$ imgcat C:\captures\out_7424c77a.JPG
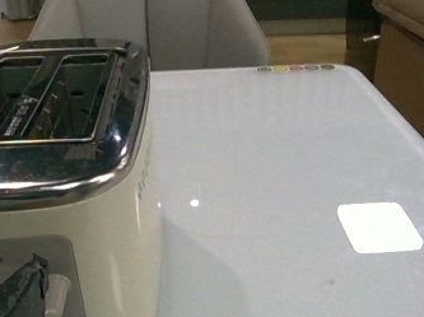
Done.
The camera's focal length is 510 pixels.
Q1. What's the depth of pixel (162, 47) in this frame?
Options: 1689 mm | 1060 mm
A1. 1060 mm

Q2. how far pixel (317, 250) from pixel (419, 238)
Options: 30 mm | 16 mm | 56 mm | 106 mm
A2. 106 mm

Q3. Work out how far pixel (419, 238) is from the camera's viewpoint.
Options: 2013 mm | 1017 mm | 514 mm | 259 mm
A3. 514 mm

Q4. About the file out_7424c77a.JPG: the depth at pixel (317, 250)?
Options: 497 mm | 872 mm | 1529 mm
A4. 497 mm

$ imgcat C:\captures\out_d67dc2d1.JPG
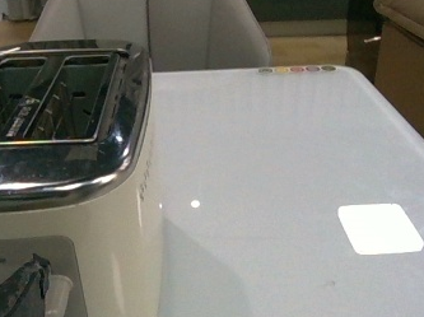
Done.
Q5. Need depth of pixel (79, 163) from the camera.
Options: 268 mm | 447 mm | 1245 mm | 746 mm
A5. 268 mm

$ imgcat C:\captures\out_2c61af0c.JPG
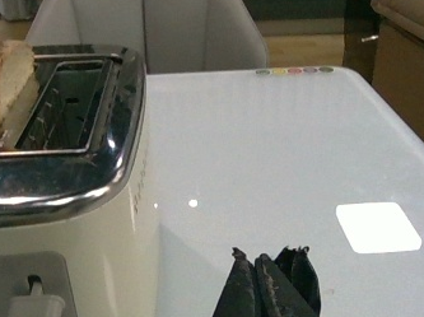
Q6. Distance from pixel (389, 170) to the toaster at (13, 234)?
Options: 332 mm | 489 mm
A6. 489 mm

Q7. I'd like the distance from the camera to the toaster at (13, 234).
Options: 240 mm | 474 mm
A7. 240 mm

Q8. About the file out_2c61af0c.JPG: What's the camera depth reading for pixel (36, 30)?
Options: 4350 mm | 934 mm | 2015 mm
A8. 934 mm

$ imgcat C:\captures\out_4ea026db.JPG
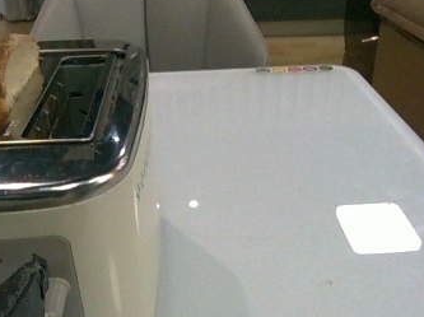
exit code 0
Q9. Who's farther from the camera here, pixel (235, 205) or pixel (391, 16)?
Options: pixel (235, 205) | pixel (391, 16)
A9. pixel (391, 16)

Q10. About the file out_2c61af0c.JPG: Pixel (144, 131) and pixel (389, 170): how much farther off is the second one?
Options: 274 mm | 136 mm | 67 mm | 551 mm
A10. 274 mm

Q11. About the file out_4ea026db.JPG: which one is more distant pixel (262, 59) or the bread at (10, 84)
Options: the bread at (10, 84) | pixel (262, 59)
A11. pixel (262, 59)

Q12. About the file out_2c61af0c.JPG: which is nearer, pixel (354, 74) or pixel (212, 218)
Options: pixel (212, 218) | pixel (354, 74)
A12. pixel (212, 218)

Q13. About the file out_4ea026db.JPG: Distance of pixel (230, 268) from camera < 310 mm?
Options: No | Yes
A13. No

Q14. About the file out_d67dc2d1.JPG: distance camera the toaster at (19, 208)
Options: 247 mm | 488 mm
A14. 247 mm

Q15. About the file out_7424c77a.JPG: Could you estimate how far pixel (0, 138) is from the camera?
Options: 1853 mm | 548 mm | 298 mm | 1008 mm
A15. 298 mm

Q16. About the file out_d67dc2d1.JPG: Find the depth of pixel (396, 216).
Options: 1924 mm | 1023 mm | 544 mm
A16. 544 mm

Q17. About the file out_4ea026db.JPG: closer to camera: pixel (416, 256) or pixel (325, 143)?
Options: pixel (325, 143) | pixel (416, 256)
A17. pixel (416, 256)

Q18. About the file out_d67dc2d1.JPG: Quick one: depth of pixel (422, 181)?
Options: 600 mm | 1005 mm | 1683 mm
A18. 600 mm

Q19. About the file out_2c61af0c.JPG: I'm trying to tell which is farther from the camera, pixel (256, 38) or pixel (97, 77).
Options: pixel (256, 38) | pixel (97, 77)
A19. pixel (256, 38)

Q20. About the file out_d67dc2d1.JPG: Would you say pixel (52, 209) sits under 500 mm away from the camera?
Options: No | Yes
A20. Yes

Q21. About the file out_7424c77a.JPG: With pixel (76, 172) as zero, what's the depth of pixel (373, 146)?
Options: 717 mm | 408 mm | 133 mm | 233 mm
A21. 408 mm

